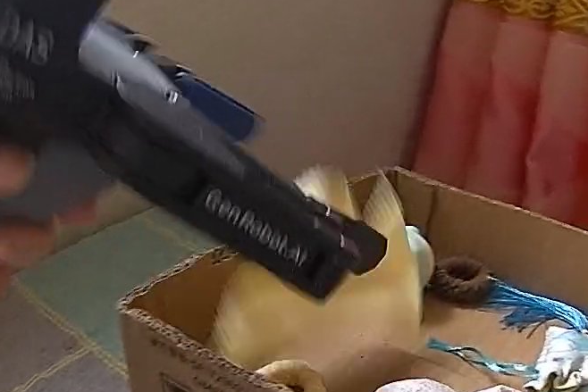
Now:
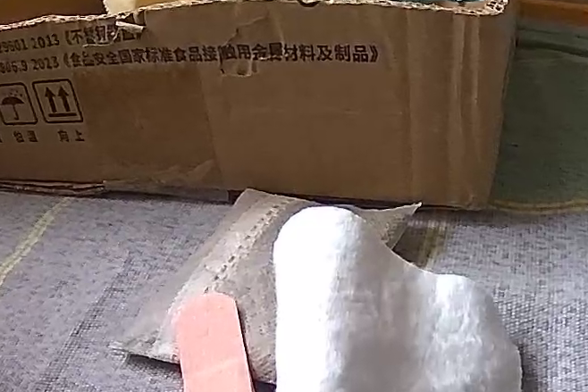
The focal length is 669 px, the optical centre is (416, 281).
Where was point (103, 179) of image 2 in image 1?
out of view
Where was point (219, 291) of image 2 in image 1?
out of view
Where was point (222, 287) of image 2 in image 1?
out of view
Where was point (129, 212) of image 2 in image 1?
out of view
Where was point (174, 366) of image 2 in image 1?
out of view
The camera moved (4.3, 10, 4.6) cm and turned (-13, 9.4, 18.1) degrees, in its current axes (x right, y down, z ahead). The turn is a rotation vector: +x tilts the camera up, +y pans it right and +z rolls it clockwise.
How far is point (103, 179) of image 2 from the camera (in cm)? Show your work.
Same point in image 1: out of view, so can't triangulate
Estimated depth ≈ 24.4 cm
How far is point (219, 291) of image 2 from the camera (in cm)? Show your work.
Same point in image 1: out of view, so can't triangulate
Estimated depth ≈ 18.8 cm
